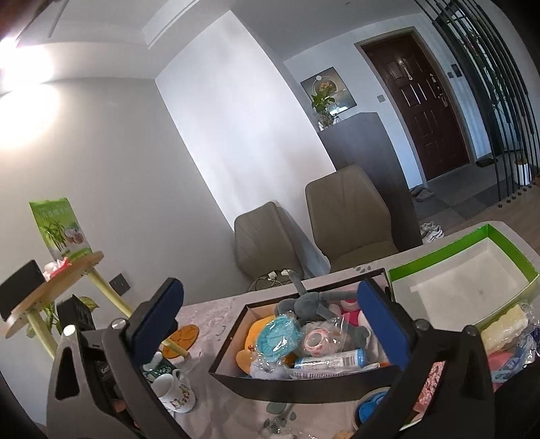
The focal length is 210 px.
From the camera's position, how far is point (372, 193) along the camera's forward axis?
1.039 m

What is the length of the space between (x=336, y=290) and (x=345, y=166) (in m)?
0.964

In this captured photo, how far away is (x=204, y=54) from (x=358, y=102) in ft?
6.099

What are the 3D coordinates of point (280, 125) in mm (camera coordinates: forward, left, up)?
(1182, -59, 575)

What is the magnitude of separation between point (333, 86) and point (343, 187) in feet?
5.773

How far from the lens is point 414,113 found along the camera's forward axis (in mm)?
1980

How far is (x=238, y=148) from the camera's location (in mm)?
1326

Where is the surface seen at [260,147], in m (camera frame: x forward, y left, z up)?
(1.277, 0.070, 0.466)

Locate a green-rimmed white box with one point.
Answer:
(472, 280)

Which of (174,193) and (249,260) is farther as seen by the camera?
(249,260)

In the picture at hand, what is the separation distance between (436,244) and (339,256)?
78.6 cm

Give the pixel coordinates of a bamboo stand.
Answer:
(54, 287)

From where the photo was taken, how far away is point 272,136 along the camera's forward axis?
1.225 m

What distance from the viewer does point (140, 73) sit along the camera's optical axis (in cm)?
107.6

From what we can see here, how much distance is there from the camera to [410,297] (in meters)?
0.341

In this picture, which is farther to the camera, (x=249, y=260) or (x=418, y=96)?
(x=418, y=96)

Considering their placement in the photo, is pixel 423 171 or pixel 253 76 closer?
pixel 253 76

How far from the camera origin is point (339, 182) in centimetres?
114.7

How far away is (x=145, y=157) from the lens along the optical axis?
1081 mm
